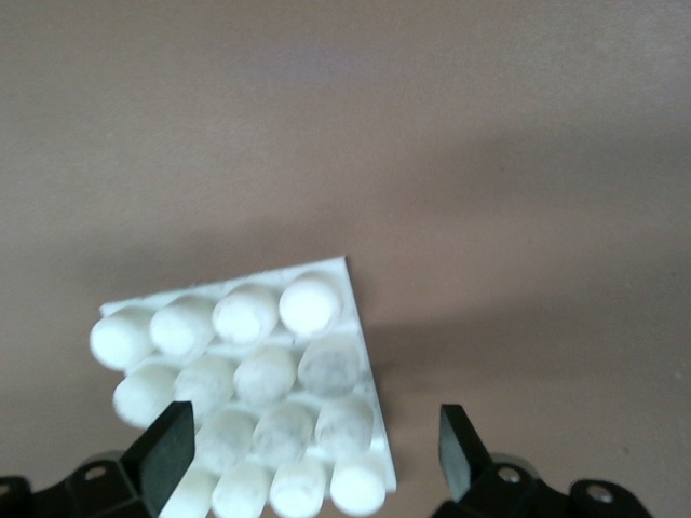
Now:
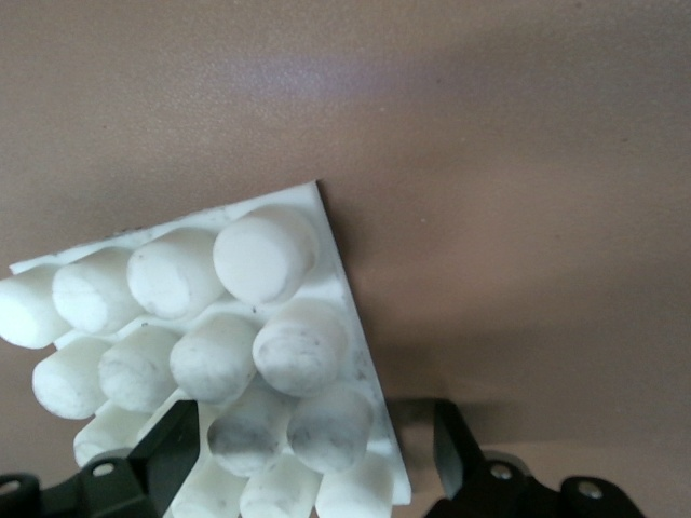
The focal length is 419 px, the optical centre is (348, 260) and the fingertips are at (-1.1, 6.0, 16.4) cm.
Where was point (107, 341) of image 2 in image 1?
[173, 365]
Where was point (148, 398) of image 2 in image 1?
[212, 405]
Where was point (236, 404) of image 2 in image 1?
[279, 408]
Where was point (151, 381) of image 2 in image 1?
[216, 393]
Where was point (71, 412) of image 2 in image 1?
[145, 420]
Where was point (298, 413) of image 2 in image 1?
[325, 413]
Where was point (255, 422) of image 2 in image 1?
[291, 422]
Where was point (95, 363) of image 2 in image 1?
[171, 380]
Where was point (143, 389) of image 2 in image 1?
[209, 398]
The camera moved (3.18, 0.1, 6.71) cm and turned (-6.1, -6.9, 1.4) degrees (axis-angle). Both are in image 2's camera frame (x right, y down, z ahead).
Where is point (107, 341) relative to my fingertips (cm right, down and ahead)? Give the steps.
In image 1: (173, 365)
Lens distortion: small
Corrected for the turn = (173, 365) rotated by (6.1, 6.9, -1.4) degrees = (234, 319)
Parallax in x = 234 - 107 = 127 px
Pixels from centre = 234 - 348 = -114 px
Depth = (focal length * move right - pixels from centre * move ahead) / parallax = (419 * 3.18 - (-114) * 6.71) / 127 = (1332.42 - (-764.94)) / 127 = 2097.36 / 127 = 16.5 cm
Right of the camera = (x - centre x) * depth / focal length = (107 - 348) * 16.5 / 419 = -9.5 cm
Down from the camera = (y - centre y) * depth / focal length = (341 - 260) * 16.5 / 419 = 3.2 cm
From the fingertips = (right, down, depth) - fingertips = (-9.5, 3.2, 16.5) - (-1.1, 6.0, 16.4) = (-8.4, -2.8, 0.1) cm
Is that point where the fingertips would close? no
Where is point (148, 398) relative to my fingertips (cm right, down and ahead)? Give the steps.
In image 1: (212, 405)
Lens distortion: small
Corrected for the turn = (212, 405) rotated by (6.1, 6.9, -1.4) degrees = (272, 356)
Parallax in x = 272 - 148 = 124 px
Pixels from centre = 272 - 348 = -76 px
Depth = (focal length * move right - pixels from centre * move ahead) / parallax = (419 * 3.18 - (-76) * 6.71) / 124 = (1332.42 - (-509.96)) / 124 = 1842.38 / 124 = 14.9 cm
Right of the camera = (x - centre x) * depth / focal length = (148 - 348) * 14.9 / 419 = -7.1 cm
Down from the camera = (y - centre y) * depth / focal length = (398 - 260) * 14.9 / 419 = 4.9 cm
From the fingertips = (right, down, depth) - fingertips = (-7.1, 4.9, 14.9) - (-1.1, 6.0, 16.4) = (-6.0, -1.1, -1.5) cm
Is that point where the fingertips would close? no
